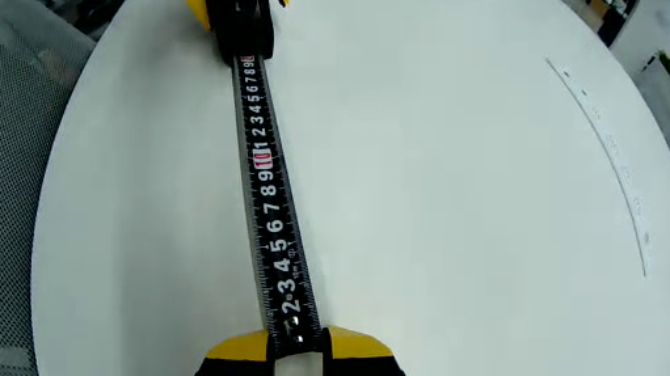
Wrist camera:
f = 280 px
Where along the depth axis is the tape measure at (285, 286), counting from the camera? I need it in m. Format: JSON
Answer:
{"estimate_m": 0.122}
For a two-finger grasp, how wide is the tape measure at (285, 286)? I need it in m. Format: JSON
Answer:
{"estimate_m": 0.024}
